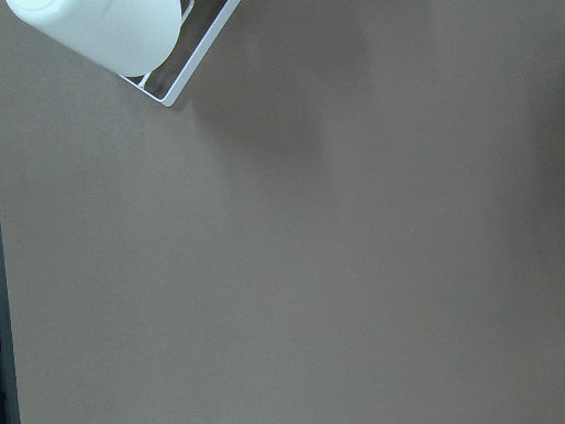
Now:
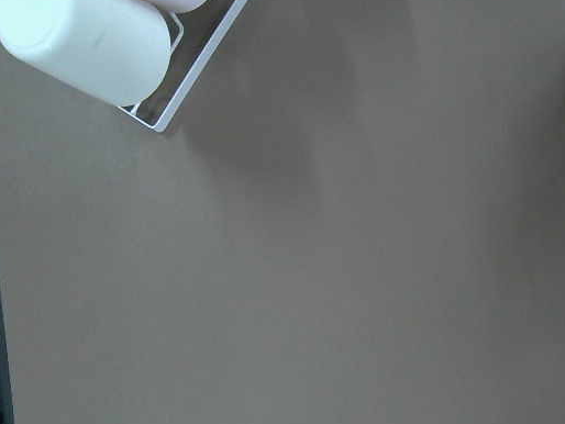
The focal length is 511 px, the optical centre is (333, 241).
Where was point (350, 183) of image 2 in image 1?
[361, 162]
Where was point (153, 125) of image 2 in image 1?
[161, 99]
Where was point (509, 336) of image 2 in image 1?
[521, 320]
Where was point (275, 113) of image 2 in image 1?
[286, 89]
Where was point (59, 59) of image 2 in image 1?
[67, 24]
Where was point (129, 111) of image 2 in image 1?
[137, 84]
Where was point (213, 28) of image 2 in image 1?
out of view
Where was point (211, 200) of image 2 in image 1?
[220, 176]
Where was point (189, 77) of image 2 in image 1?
[199, 50]
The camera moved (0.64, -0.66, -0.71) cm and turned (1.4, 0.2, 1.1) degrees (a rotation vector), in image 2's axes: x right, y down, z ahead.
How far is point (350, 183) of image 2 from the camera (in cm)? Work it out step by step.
Match in image 1: (361, 162)
Lens distortion: small
Corrected for the turn = (361, 162) rotated by (-1.4, -0.2, -1.1) degrees = (358, 174)
Shift in y = 174 - 183 = -9 px, too small to triangulate
Depth by eye ~ 41.7 cm
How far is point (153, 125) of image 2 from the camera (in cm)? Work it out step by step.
Match in image 1: (161, 99)
Lens distortion: small
Corrected for the turn = (161, 99) rotated by (-1.4, -0.2, -1.1) degrees = (158, 116)
Shift in y = 116 - 125 = -9 px, too small to triangulate
Depth by eye ~ 43.1 cm
